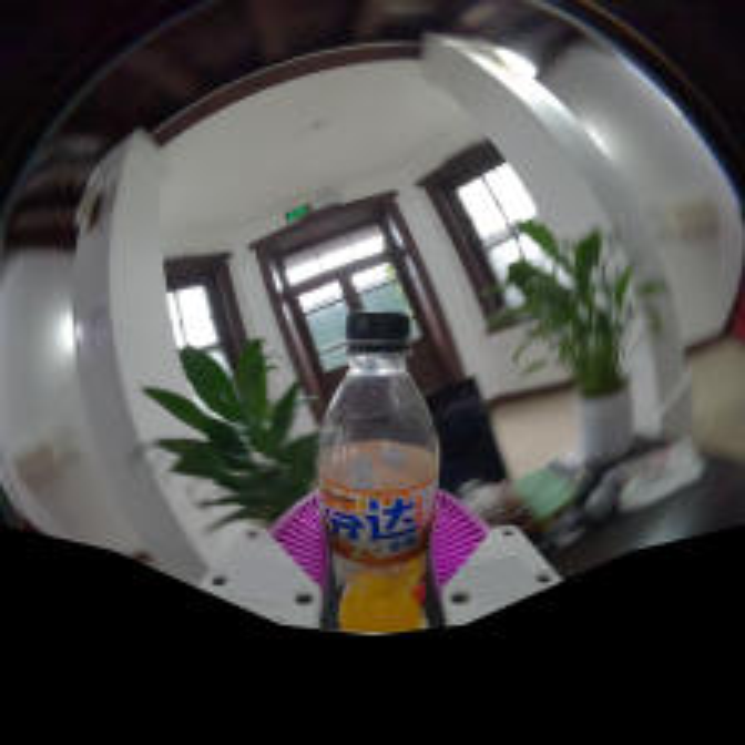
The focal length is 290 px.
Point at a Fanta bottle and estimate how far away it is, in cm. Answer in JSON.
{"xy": [377, 450], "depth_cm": 9.7}
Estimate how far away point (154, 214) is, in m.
1.175
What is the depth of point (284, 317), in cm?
356.7
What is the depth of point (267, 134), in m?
1.789
